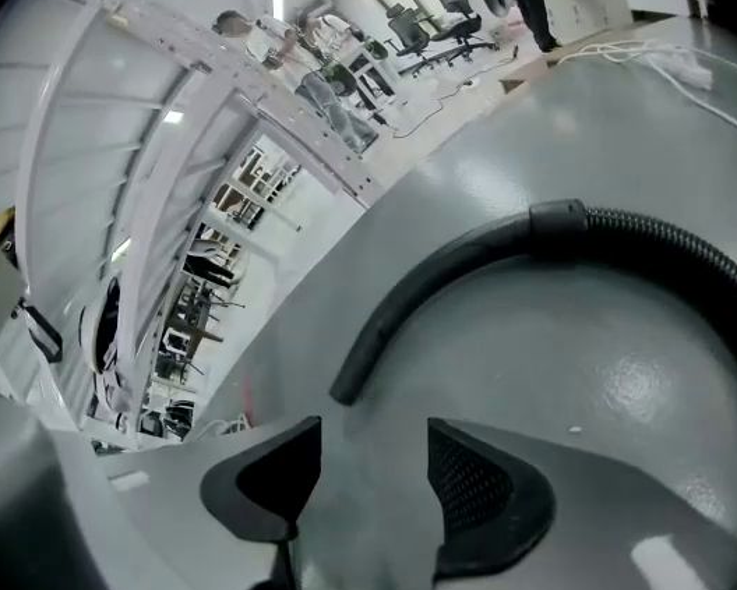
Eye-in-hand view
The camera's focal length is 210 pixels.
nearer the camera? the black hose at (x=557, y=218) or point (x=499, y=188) the black hose at (x=557, y=218)
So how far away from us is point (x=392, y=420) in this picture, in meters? ~0.189m
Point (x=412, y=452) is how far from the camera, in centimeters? ~16.2cm
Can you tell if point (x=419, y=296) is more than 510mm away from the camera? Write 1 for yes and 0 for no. 0
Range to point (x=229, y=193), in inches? ~159.3in
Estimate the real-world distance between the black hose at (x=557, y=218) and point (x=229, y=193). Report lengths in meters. ~5.545m
